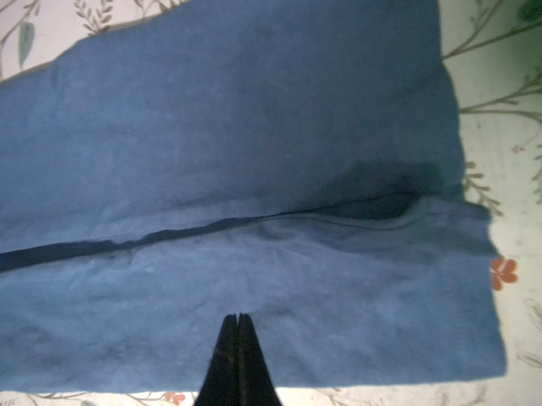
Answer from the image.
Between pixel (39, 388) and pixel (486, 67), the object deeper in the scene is pixel (39, 388).
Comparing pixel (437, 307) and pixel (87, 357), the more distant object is pixel (87, 357).
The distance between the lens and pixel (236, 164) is 13.8 cm.
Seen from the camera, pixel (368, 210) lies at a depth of 13.4 cm.
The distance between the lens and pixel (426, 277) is 13.0 cm.
